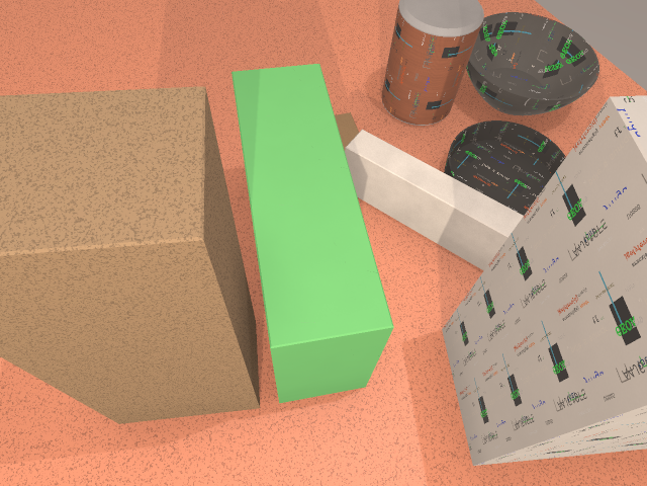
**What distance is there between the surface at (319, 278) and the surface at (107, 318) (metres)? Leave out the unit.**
0.110

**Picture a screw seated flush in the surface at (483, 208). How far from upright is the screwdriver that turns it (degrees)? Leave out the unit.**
0

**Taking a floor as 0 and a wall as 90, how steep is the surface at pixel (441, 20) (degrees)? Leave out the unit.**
0

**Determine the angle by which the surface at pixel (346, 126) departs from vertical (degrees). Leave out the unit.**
90

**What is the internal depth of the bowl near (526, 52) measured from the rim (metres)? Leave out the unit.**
0.047

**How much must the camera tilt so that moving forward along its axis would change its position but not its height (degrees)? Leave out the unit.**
59

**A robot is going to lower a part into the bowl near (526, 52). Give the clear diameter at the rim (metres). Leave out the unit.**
0.129

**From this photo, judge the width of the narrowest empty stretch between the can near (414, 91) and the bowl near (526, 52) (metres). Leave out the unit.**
0.005

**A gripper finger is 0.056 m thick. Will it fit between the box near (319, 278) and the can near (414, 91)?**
yes

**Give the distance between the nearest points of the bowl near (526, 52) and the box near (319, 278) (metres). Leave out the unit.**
0.175

